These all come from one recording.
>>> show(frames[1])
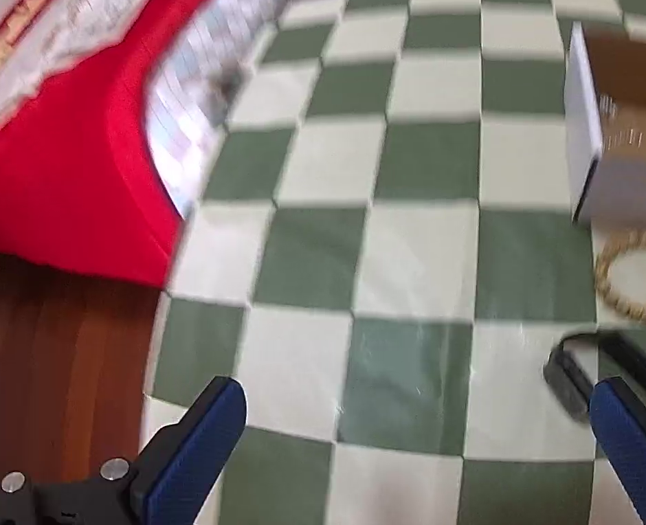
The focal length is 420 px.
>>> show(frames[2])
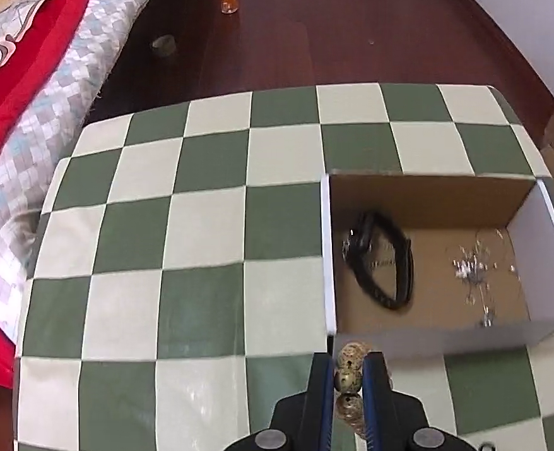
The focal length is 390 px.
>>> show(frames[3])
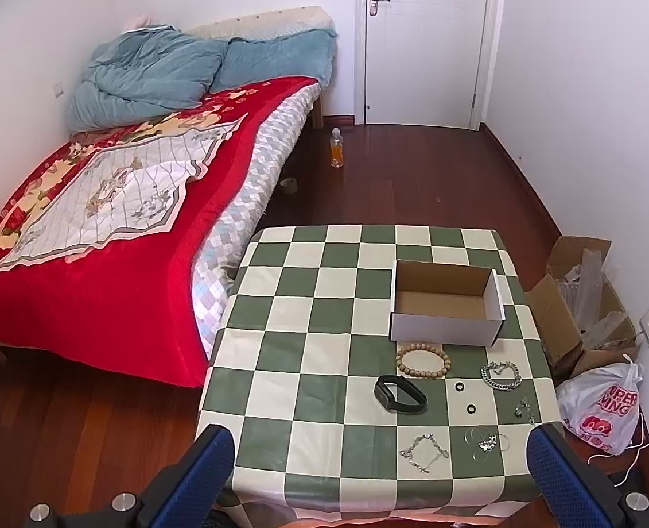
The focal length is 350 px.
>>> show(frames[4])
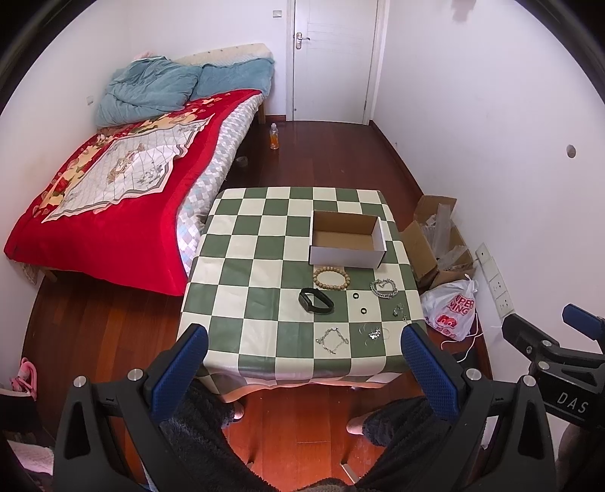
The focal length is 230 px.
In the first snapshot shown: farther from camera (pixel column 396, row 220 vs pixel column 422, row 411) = pixel column 396, row 220
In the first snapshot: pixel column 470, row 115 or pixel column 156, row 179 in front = pixel column 470, row 115
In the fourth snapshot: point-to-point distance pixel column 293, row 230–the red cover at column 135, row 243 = 52.7 cm
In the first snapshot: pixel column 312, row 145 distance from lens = 33.6 cm
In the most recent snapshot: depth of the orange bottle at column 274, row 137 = 176.8 cm
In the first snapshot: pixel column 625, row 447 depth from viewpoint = 7.3 cm
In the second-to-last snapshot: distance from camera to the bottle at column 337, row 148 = 194.0 cm
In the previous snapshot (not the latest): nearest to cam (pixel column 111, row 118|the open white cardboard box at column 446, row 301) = the open white cardboard box at column 446, row 301
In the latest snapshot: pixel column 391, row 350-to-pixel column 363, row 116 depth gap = 181.6 cm
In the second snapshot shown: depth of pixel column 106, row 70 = 63.3 cm
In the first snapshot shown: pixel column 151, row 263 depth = 58.8 cm
